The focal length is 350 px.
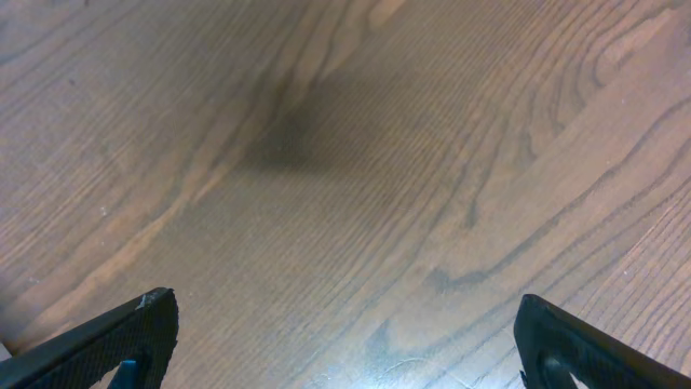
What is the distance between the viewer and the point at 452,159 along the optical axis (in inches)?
11.49

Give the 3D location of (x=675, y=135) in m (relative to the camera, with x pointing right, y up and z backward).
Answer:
(0.272, 0.047, -0.283)

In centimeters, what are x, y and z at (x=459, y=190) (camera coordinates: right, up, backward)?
(9.6, 0.2, -28.7)

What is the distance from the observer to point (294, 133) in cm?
30.6

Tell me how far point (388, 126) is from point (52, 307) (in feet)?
1.063

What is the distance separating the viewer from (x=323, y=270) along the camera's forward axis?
28.3cm

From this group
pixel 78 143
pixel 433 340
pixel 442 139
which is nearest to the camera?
pixel 433 340

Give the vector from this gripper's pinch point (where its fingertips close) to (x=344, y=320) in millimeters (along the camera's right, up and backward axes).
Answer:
(2, -65, -181)

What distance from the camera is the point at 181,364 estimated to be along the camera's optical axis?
0.278 metres

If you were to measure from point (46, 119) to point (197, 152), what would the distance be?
155mm

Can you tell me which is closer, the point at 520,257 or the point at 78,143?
the point at 520,257

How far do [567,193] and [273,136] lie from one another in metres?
0.248

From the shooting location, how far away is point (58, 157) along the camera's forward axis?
319mm

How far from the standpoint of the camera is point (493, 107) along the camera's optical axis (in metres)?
0.297

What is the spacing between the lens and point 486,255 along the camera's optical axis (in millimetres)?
277

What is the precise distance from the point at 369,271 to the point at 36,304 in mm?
285

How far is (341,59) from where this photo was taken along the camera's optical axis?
0.315 meters

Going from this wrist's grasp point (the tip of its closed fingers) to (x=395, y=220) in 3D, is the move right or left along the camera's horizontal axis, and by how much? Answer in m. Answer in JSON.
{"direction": "right", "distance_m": 0.044}

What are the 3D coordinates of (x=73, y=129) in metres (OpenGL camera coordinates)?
(-0.250, 0.060, -0.324)

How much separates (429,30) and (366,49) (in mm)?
59

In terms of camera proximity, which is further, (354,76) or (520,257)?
(354,76)

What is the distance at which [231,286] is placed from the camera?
286mm

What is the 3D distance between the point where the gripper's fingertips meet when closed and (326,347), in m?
0.198

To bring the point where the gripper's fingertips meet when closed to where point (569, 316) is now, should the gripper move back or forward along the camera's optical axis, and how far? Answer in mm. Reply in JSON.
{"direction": "back", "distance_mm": 17}

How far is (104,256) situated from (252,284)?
0.438 feet

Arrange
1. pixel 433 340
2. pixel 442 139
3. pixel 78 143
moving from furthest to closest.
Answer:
pixel 78 143 → pixel 442 139 → pixel 433 340
